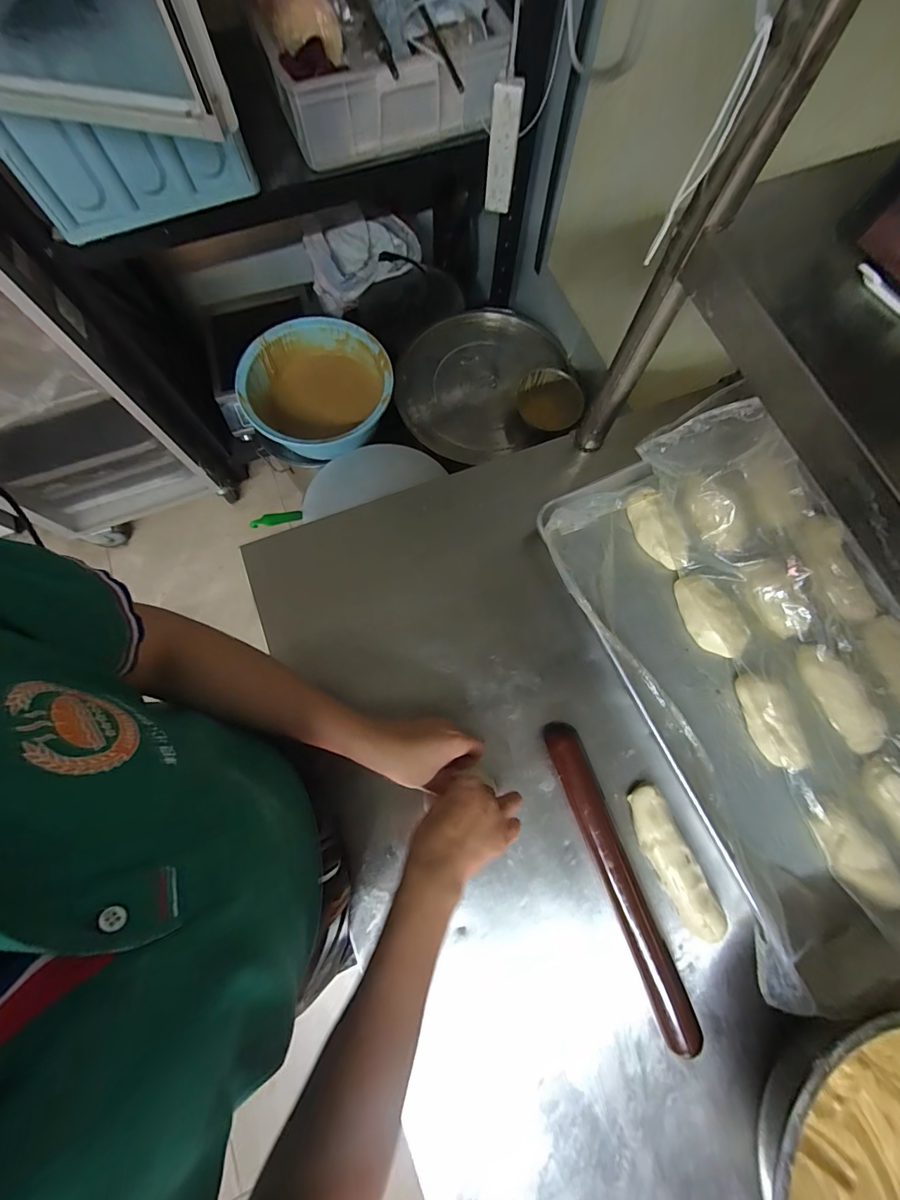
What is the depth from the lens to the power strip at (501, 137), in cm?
84.6
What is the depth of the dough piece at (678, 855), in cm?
47.4
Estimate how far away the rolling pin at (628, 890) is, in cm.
46.3
